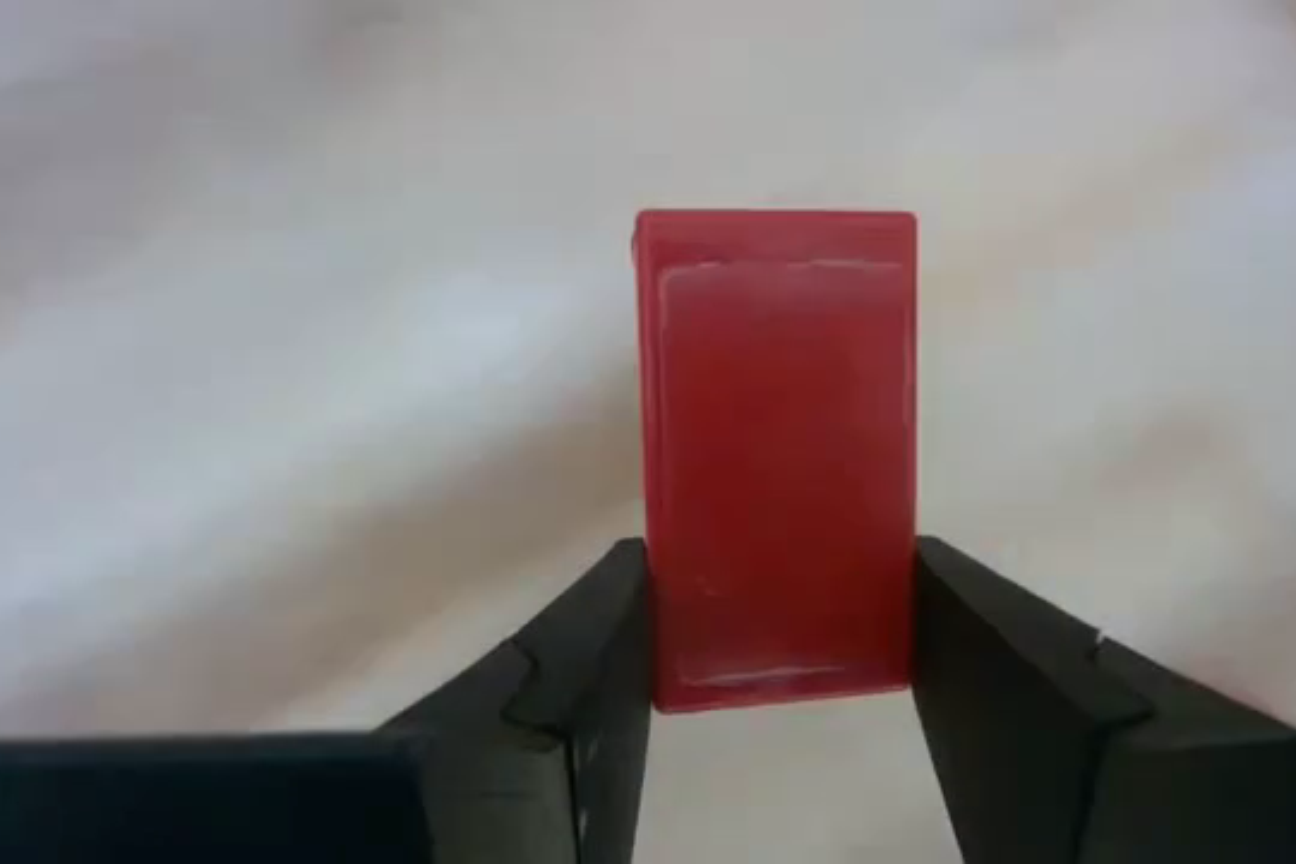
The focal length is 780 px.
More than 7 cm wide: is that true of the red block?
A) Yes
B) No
B
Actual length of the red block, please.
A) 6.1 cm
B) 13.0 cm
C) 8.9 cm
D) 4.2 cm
A
